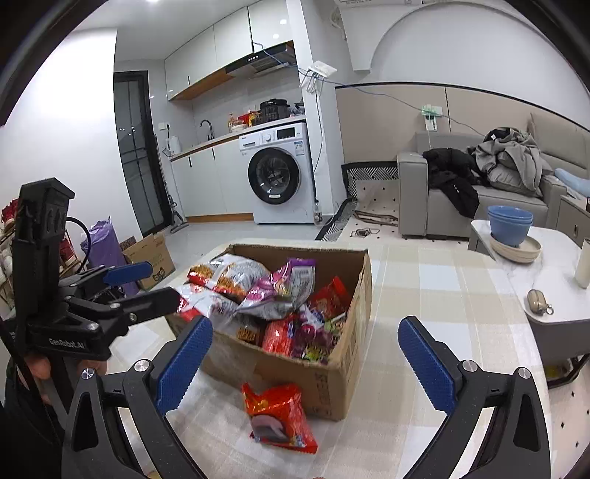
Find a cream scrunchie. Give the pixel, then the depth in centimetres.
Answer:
No cream scrunchie in view, so I can't say.
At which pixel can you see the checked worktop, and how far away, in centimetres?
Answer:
(442, 294), 31.4 cm
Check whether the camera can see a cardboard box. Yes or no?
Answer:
yes
